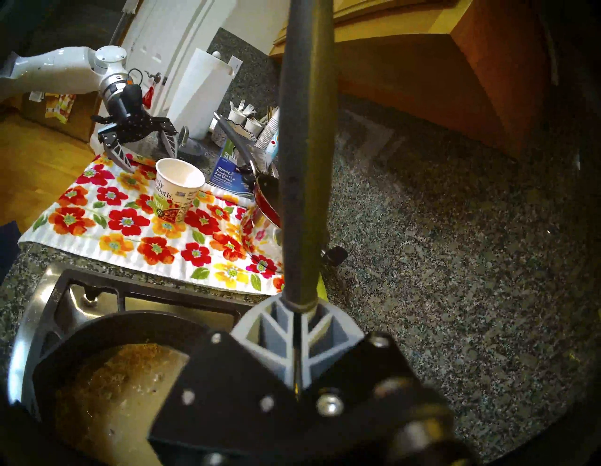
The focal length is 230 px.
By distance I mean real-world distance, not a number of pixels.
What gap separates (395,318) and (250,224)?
35.3 centimetres

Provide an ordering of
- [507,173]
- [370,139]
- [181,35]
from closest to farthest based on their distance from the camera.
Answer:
[507,173], [370,139], [181,35]

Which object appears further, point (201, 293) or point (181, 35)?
point (181, 35)

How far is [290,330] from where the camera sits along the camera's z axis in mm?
84

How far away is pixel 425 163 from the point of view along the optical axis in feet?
1.630

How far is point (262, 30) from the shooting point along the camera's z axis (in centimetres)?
113.7

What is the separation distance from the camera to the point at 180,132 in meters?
0.661

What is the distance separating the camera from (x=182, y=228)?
1.414 ft

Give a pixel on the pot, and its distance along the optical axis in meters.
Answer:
[107, 328], 0.143 meters

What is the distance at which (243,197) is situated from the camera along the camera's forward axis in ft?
2.094

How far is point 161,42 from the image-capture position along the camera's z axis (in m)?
1.241

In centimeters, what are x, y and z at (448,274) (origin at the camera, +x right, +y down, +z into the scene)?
(27.4, 7.9, 38.5)

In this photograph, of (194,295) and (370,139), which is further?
(370,139)

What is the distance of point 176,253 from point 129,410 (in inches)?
10.72

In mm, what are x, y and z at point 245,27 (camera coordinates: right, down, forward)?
(-283, -1137, 1110)

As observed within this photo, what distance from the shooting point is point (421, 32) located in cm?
22.4

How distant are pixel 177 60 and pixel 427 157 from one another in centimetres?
153.4

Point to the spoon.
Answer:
[305,156]

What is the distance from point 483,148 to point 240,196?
57.9 centimetres
